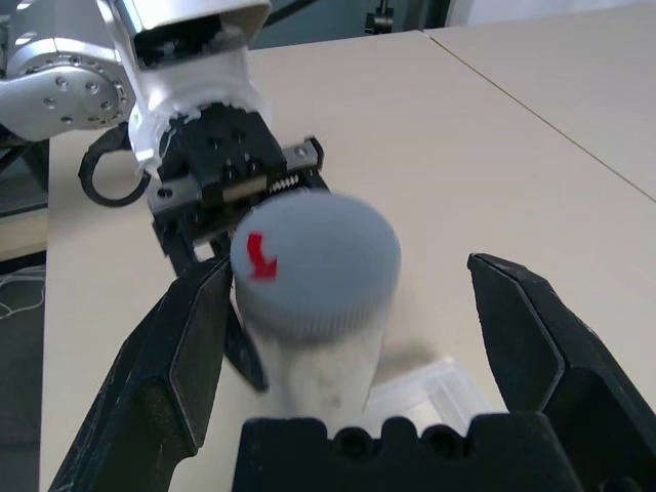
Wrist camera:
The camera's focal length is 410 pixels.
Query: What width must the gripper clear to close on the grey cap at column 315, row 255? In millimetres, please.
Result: 50 millimetres
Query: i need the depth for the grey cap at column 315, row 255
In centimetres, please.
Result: Close to 12.2 centimetres.
